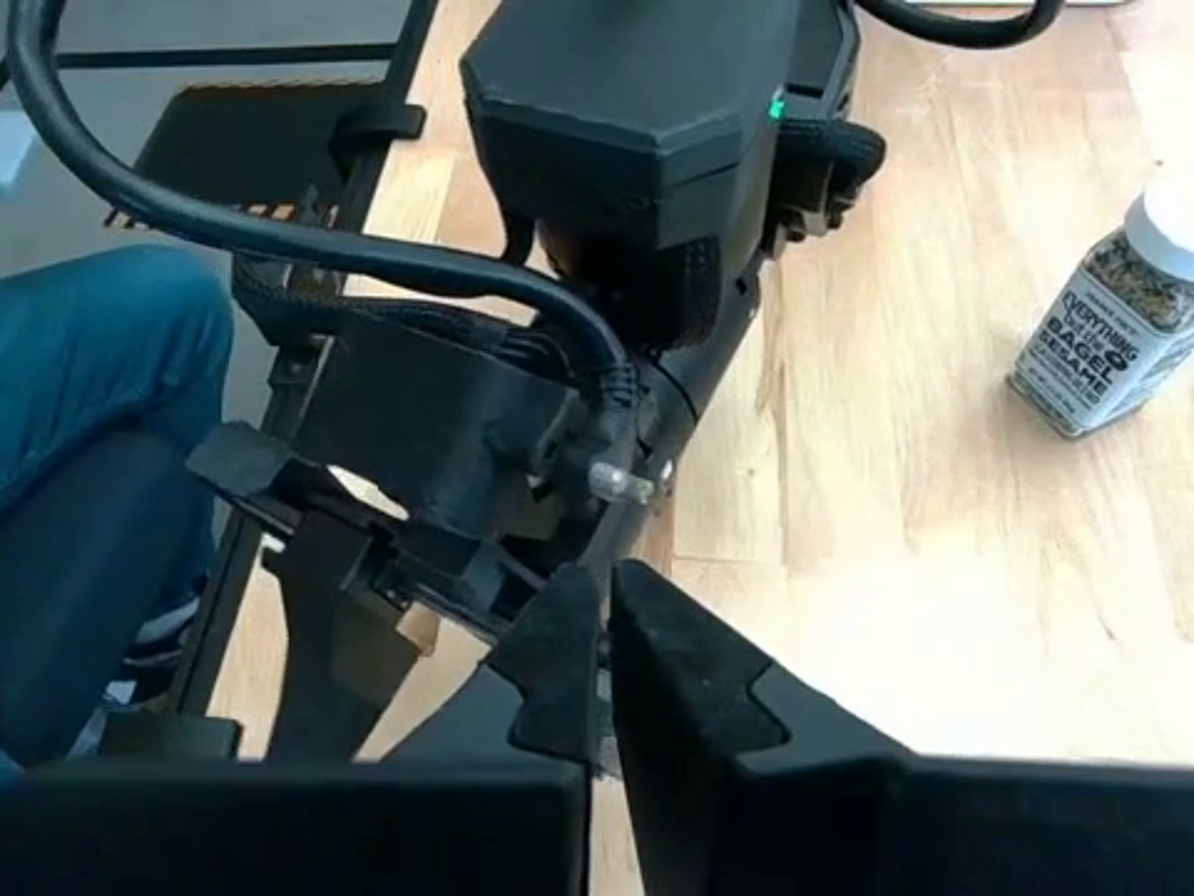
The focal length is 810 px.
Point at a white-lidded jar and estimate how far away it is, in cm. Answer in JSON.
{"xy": [1167, 275], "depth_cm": 26.7}
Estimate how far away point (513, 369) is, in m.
0.156
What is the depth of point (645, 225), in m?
0.161
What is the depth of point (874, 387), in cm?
36.6
